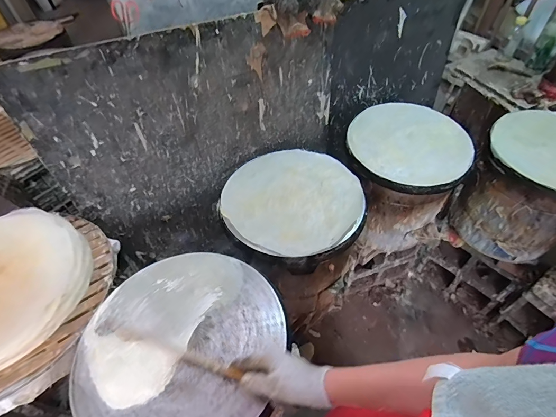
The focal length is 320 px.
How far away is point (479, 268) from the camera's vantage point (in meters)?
1.488

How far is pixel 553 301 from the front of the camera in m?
1.127

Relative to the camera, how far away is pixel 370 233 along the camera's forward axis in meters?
1.198

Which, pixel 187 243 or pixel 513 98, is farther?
pixel 513 98

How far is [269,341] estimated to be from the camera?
60.3 centimetres

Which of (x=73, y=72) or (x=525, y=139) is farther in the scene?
(x=525, y=139)

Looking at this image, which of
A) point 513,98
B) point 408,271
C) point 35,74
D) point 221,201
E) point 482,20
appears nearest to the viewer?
point 35,74

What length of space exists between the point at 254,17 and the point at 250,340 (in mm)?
771

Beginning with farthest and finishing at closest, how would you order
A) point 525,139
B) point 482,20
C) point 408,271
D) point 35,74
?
point 482,20 → point 408,271 → point 525,139 → point 35,74

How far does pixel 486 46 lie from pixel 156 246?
2.024 m

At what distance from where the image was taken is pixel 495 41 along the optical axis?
66.11 inches

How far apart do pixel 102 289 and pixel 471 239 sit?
1324 mm

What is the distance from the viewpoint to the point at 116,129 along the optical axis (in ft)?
2.698

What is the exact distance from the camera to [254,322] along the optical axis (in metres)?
0.626

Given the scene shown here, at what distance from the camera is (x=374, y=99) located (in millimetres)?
1323

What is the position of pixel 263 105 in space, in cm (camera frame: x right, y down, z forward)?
(-4.3, -32.7, 100.6)

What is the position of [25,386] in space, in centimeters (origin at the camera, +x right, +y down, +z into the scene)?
(-49.4, 34.9, 65.0)

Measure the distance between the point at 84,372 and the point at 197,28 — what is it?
2.489 feet

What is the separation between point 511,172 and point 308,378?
93.1 cm

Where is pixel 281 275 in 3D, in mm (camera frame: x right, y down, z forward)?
(12, 187, 875)

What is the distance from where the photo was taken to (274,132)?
3.569 ft

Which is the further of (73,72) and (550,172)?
(550,172)

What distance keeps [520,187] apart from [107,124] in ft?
4.002
